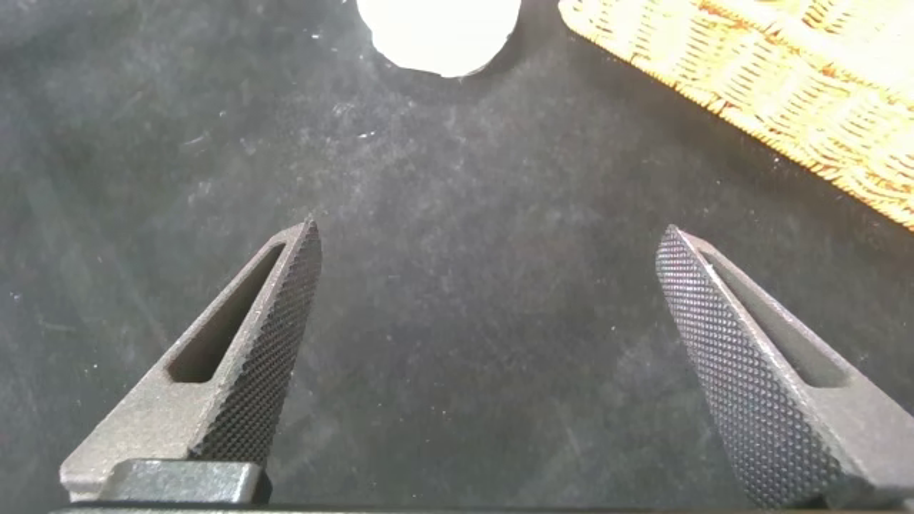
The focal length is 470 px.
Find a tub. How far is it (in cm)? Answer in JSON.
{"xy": [434, 33], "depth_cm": 30.1}
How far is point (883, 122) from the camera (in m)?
0.20
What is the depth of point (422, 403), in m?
0.24
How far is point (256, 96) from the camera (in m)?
0.33
